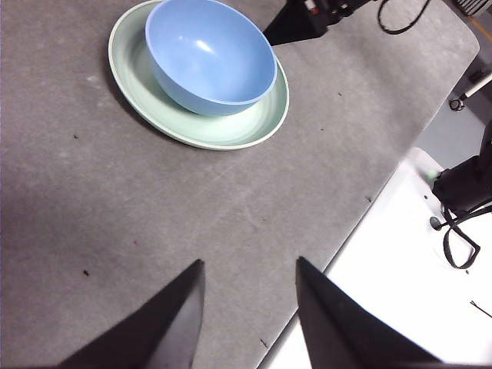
Prompt: Point to a bowl, then give the depth in mm. Don't guess: give "NOT_FOUND" if it isn't shown.
Response: x=208, y=54, 410 millimetres

